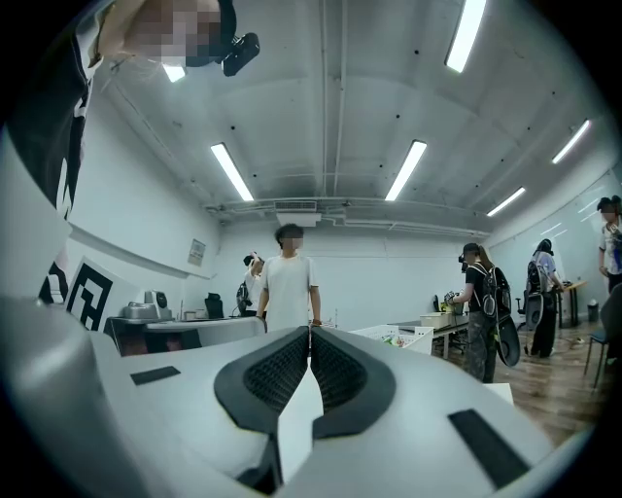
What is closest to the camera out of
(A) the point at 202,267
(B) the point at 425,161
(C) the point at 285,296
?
(C) the point at 285,296

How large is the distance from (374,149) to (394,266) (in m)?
2.491

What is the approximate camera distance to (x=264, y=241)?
11.378 ft

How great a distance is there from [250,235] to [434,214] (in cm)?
500.3

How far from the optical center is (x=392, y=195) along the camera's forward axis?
216.9 cm

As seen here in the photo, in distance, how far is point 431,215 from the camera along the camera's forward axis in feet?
10.806

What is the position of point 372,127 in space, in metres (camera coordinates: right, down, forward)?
(0.978, -1.953, 1.806)

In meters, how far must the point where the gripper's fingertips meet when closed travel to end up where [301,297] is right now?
1.167

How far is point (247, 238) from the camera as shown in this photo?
3520mm

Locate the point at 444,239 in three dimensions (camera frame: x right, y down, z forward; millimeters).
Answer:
(3720, -340, 3242)

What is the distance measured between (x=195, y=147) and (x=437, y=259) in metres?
5.778

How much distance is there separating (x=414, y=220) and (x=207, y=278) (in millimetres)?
5354

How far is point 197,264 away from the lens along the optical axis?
2.789 metres

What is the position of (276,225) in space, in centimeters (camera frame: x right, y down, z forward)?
(-84.8, -66.7, 357.5)

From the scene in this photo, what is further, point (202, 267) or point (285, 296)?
point (202, 267)

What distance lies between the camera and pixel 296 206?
280.4 cm

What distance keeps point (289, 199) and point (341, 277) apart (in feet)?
6.395

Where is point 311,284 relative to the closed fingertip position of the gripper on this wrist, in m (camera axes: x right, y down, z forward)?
(0.015, 0.234, 1.170)

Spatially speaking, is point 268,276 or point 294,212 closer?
point 268,276

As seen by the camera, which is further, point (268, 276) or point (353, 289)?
point (353, 289)

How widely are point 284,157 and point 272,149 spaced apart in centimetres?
24.4

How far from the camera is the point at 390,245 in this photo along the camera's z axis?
10.795ft

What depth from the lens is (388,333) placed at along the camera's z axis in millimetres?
580

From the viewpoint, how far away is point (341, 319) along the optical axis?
9.481 feet

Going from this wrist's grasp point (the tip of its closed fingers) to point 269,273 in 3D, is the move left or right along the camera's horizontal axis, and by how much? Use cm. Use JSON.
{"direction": "left", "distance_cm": 36.3}

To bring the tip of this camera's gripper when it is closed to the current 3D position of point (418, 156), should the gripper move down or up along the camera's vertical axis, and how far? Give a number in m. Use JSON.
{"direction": "up", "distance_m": 1.249}

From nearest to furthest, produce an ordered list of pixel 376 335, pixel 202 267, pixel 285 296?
pixel 376 335 < pixel 285 296 < pixel 202 267
